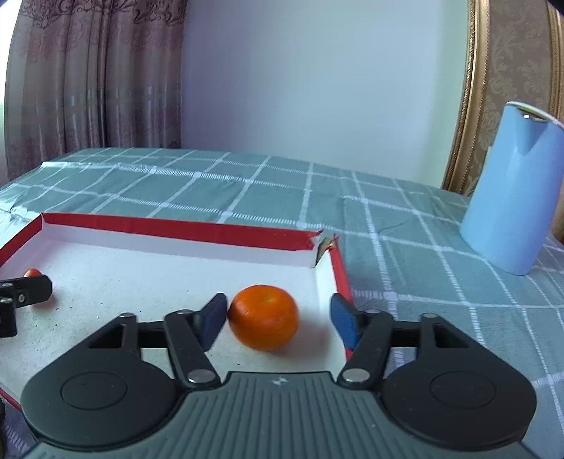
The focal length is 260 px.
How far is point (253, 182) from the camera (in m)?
0.409
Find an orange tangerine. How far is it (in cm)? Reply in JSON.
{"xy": [263, 317], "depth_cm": 14.8}
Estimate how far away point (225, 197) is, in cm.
35.2
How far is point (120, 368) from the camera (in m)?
0.052
